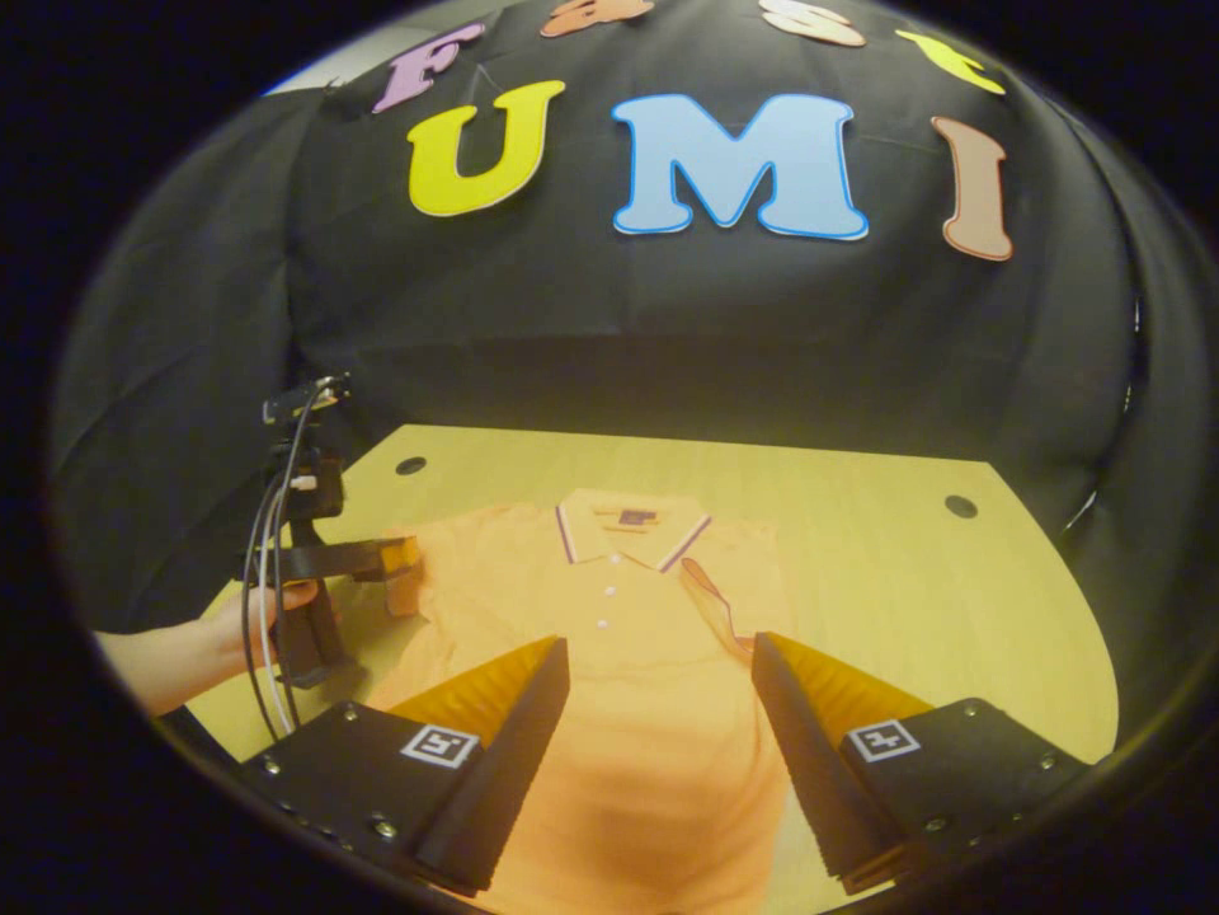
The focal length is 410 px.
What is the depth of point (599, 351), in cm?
57.8
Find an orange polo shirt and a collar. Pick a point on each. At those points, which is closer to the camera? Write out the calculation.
Orange polo shirt: pixel (613, 569), depth: about 39.2 cm
Collar: pixel (671, 519), depth: about 45.3 cm
Comparison: 39.2 < 45.3
Closer: orange polo shirt
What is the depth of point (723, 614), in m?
0.32
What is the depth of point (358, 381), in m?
0.68
